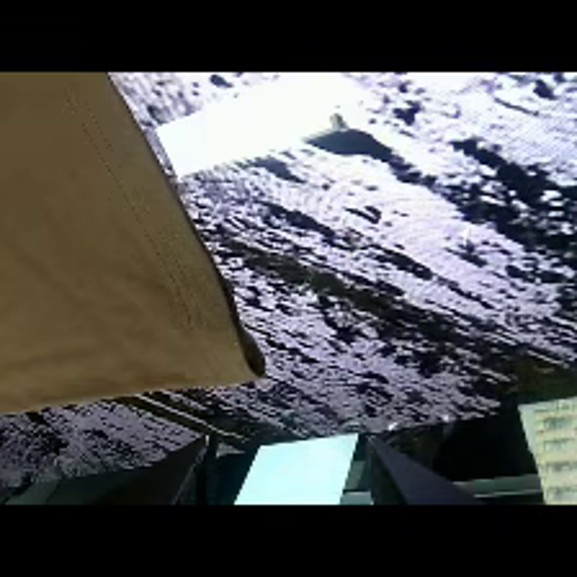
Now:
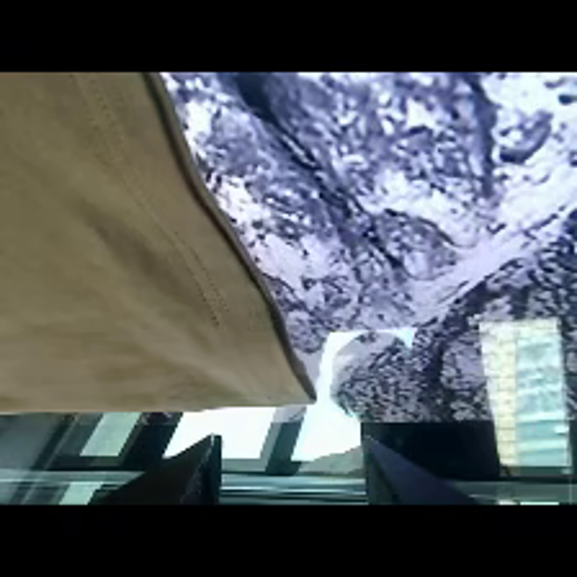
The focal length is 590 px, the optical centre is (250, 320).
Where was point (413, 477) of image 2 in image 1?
on the gripper
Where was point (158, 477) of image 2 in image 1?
on the gripper
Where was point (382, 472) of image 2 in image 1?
on the gripper
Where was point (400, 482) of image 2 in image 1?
on the gripper
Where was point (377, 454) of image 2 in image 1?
on the gripper
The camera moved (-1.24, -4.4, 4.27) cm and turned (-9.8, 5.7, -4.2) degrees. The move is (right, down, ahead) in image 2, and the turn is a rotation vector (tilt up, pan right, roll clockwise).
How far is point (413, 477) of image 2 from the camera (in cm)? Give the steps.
Same point in image 1: it moves with the camera, so can't triangulate
Depth by eye: about 15.7 cm
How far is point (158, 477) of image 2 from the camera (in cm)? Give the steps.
Same point in image 1: it moves with the camera, so can't triangulate
Depth by eye: about 15.5 cm
